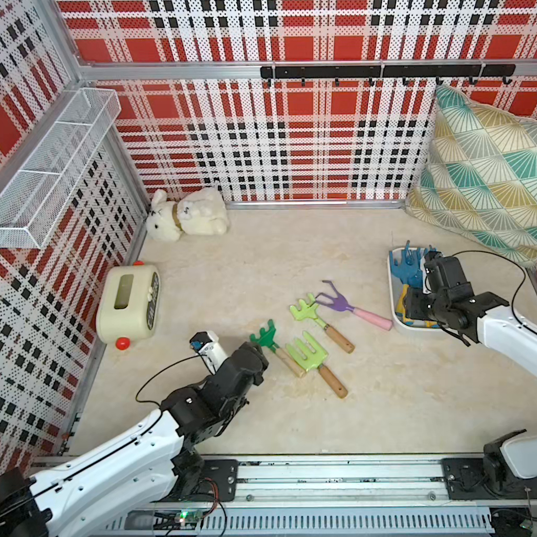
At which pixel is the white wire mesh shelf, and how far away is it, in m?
(24, 214), 0.699 m
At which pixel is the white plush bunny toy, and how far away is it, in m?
(204, 211), 1.067 m
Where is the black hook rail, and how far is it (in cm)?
(472, 70), 90.9 cm
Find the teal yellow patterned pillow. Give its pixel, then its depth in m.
(495, 181), 0.936 m
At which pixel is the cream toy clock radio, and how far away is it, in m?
(128, 301), 0.900 m
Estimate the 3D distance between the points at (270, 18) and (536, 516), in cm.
112.9
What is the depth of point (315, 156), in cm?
116.3
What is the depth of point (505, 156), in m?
0.904
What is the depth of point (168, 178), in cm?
121.3
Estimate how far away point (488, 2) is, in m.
0.824
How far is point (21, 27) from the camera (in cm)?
76.4
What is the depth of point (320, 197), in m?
1.299
